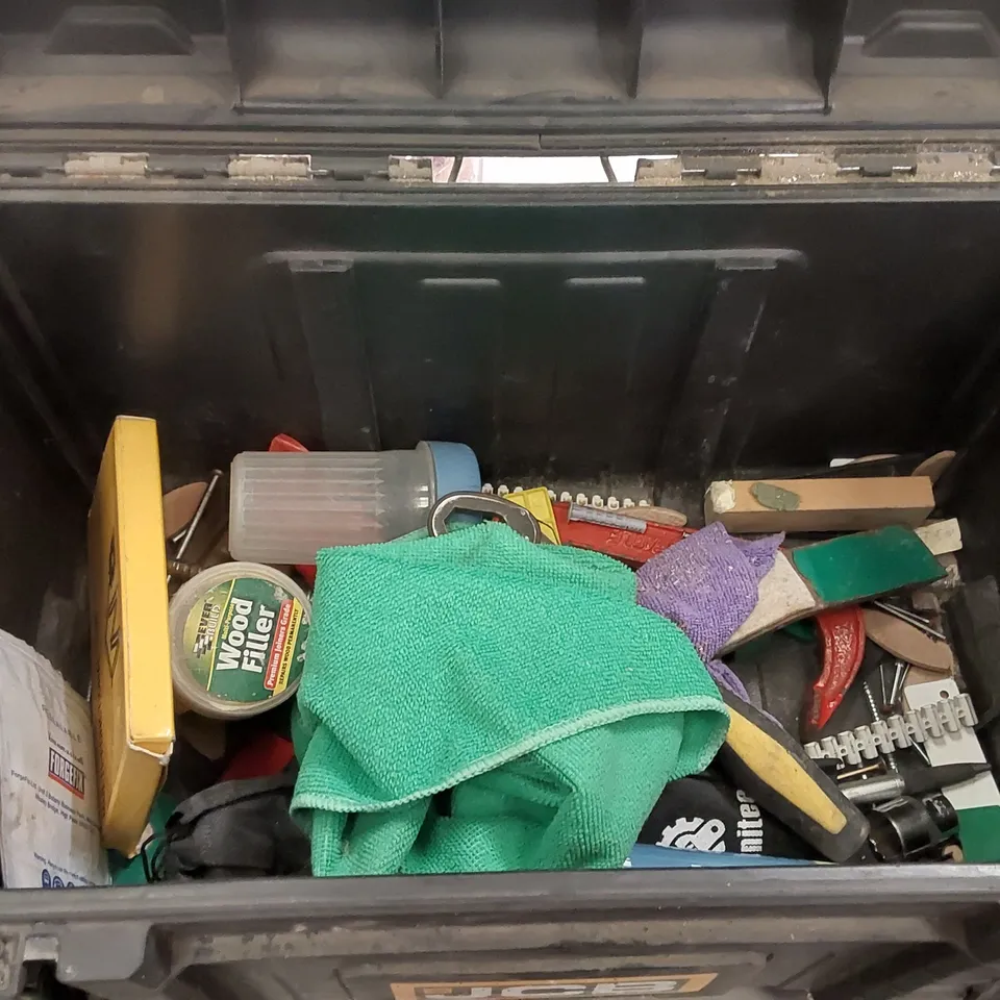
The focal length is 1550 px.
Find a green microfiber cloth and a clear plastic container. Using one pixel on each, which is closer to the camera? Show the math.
Green microfiber cloth: at (489, 706), depth ≈ 85.4 cm
Clear plastic container: at (338, 497), depth ≈ 107.1 cm
Compare the depths: 85.4 < 107.1
Answer: green microfiber cloth
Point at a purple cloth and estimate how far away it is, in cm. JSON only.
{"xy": [707, 590], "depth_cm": 102.3}
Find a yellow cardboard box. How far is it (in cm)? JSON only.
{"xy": [128, 632], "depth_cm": 90.3}
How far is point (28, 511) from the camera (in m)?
1.02
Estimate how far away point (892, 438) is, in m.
1.12
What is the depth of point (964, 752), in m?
1.06
